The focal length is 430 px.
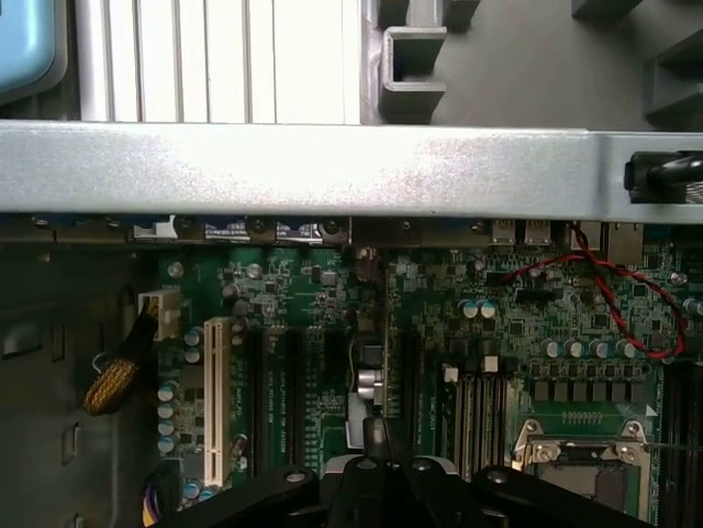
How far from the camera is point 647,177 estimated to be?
0.080m

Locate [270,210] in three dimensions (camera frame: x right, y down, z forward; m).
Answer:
(-0.015, -0.011, 0.080)

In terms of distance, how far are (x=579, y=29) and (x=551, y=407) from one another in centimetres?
20.9

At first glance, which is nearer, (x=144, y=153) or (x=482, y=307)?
(x=144, y=153)

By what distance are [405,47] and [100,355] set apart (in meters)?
0.201

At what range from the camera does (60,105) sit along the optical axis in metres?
0.242

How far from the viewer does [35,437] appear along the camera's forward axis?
153mm

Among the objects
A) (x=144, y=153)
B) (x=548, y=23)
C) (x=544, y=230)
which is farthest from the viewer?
(x=548, y=23)

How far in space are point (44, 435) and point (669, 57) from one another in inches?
13.27

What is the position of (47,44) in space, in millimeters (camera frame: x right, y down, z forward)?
(-149, -111, 211)

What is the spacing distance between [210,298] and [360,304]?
80 millimetres

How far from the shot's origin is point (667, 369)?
0.232 metres

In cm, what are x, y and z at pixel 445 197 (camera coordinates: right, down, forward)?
(1.7, -1.3, 7.9)

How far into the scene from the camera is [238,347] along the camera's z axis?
23.0cm

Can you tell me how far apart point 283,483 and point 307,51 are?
8.73 inches

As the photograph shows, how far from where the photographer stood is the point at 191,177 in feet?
0.257

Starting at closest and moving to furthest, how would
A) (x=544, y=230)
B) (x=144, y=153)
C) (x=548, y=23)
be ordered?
(x=144, y=153) < (x=544, y=230) < (x=548, y=23)

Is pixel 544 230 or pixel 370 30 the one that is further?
pixel 370 30

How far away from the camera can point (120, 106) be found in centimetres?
24.3

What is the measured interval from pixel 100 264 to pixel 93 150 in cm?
13.2

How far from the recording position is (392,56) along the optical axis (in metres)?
0.201

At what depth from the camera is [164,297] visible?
20.9 cm

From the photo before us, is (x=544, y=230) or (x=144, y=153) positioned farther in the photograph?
(x=544, y=230)
